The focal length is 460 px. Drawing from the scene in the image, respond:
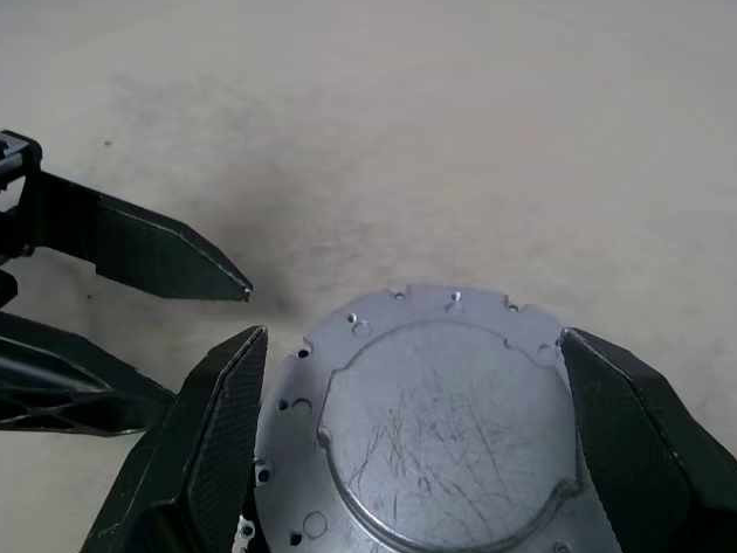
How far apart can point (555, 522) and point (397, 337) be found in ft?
0.154

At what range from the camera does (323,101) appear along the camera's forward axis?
0.285 meters

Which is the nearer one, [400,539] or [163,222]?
[400,539]

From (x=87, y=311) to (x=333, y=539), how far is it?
5.51 inches

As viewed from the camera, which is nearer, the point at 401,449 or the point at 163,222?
the point at 401,449

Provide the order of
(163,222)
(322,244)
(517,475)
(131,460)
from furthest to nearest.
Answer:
1. (322,244)
2. (163,222)
3. (517,475)
4. (131,460)

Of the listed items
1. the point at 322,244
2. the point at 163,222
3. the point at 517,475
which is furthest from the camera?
the point at 322,244

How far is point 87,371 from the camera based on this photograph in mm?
92

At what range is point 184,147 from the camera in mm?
260

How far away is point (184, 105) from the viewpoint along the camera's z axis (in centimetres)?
29.4

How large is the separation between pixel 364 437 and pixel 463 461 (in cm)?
2.0

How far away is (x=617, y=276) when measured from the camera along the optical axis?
0.544 ft

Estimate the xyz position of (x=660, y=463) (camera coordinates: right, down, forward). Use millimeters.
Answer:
(42, 27, 67)

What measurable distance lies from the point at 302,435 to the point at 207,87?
0.926ft

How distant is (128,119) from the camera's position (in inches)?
11.28

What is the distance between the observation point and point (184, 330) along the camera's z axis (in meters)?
0.169

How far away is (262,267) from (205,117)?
0.475 ft

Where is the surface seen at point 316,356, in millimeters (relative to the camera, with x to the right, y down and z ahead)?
(-12, 18, 107)

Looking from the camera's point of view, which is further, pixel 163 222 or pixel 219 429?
pixel 163 222

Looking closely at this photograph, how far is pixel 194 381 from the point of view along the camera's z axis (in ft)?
0.260

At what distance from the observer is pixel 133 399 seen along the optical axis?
98 millimetres

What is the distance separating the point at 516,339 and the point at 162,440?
7.5 centimetres

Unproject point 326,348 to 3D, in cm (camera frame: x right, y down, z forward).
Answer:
(-1.0, 1.7, 10.8)
